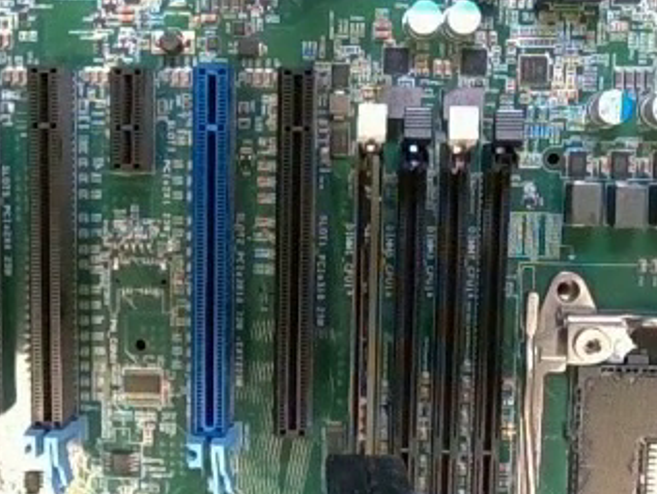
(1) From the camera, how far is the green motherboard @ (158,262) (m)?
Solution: about 0.205 meters
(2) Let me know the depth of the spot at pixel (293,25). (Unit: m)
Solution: about 0.199 meters
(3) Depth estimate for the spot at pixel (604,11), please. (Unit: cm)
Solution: about 19.8 centimeters
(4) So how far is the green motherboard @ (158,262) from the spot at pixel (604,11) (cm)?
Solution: about 12.5 centimeters
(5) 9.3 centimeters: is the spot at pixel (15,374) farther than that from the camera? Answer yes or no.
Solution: yes
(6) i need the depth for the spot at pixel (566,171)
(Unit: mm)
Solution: about 201 millimeters
